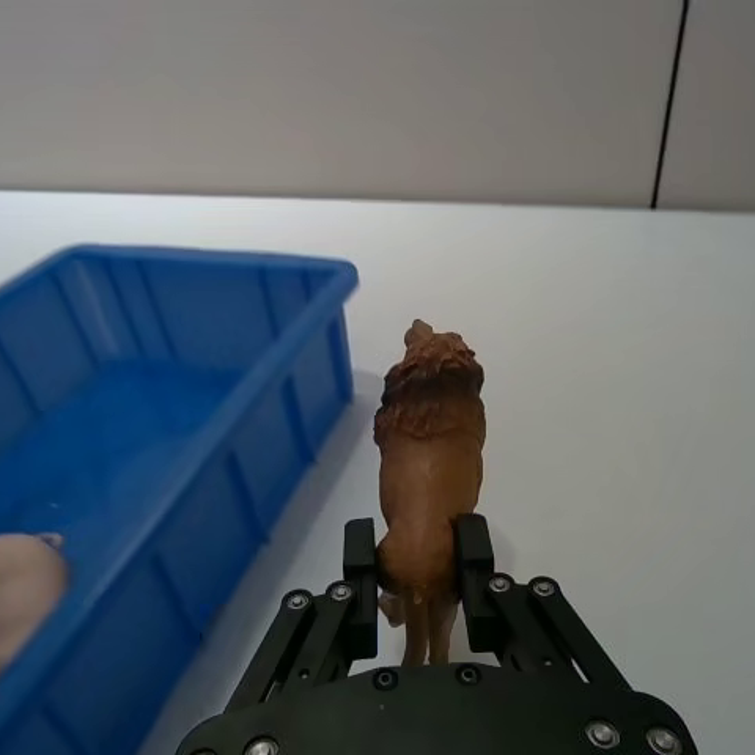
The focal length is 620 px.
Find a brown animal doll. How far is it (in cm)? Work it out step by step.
Location: (430, 416)
Endpoints: (379, 492), (478, 492)
Span in pixels = 478 - 379 = 99 px
Actual span ~ 2.7 cm
Distance from the camera = focal length * actual span / span in pixels = 620 * 2.7 / 99 = 16.9 cm
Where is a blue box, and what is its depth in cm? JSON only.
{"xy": [137, 401], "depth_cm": 33.9}
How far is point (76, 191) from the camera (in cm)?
65.3
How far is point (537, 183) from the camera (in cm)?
51.5
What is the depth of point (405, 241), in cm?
48.1
